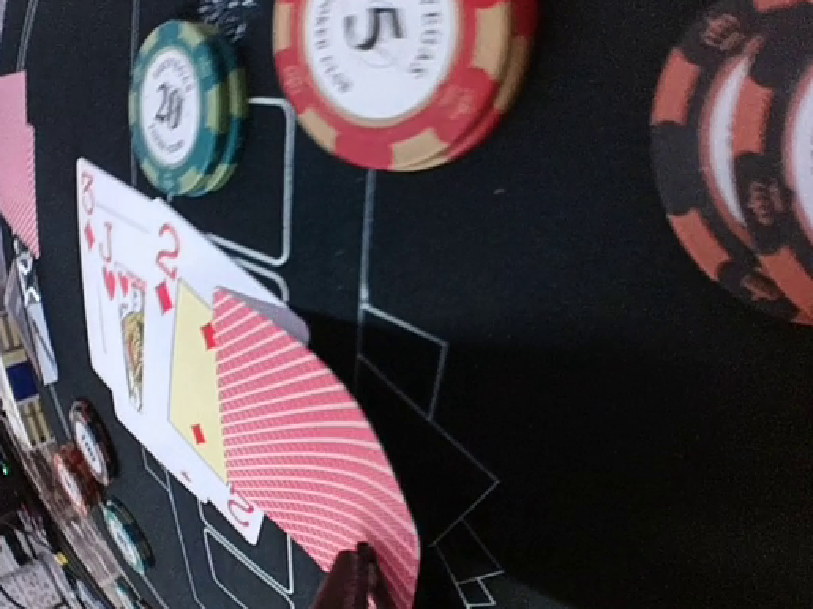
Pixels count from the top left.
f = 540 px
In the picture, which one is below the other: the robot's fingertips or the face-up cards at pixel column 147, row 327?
the robot's fingertips

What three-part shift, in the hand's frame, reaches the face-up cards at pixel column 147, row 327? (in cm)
7.3 cm to the left; 1.2 cm up; 7.4 cm forward

